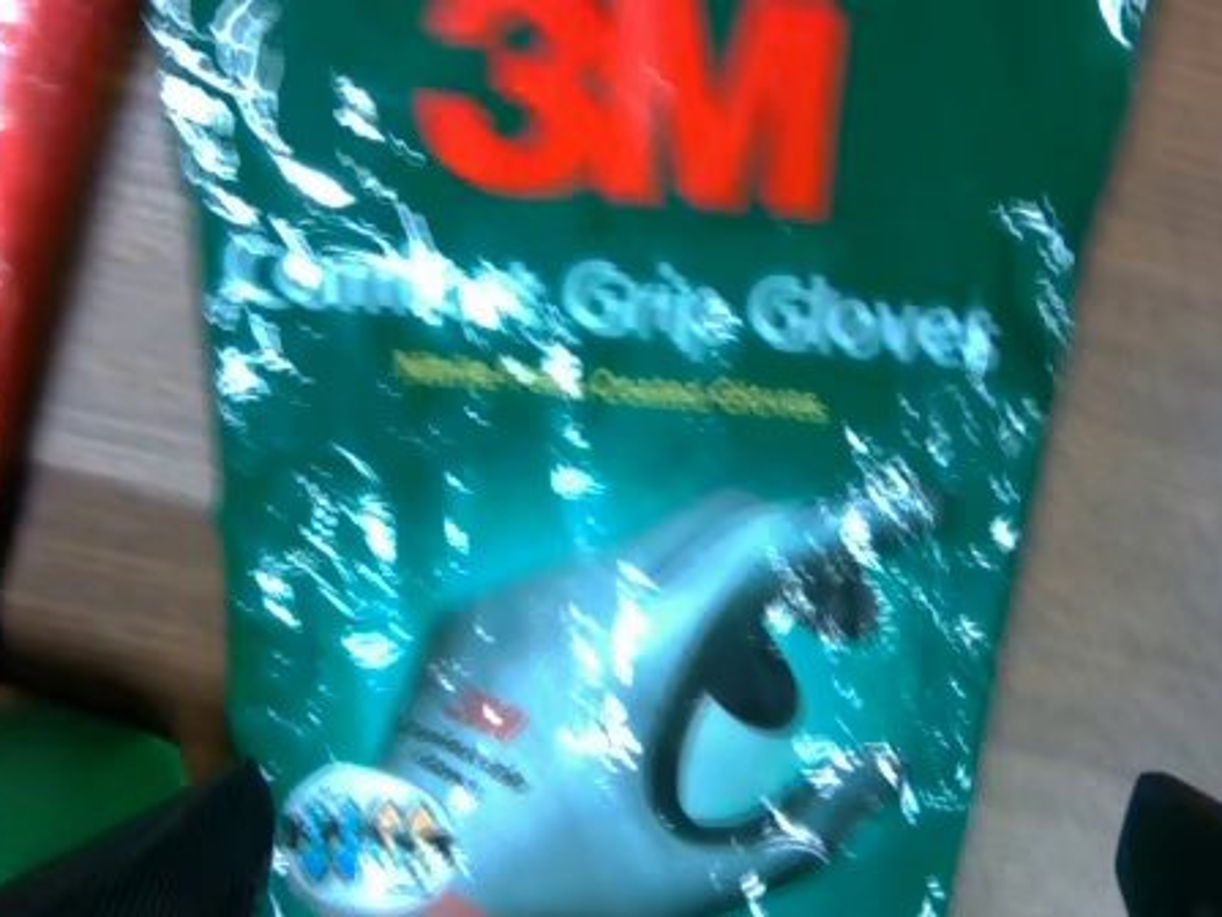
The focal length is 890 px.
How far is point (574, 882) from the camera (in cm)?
16.5
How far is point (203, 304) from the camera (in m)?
0.14
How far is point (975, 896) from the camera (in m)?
0.18
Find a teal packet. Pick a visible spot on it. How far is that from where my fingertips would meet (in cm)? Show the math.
Where the fingertips would meet: pixel (693, 813), depth ≈ 9.5 cm
Teal packet: pixel (639, 249), depth ≈ 13.1 cm
Ahead = object depth − fingertip depth = 13.1 − 9.5 = 3.6 cm
Right of the fingertips ≈ -0.8 cm
Down from the fingertips ≈ -7.0 cm
Distance = √(ahead² + right² + down²) = √(3.6² + (-0.8)² + (-7.0)²) = 7.9 cm
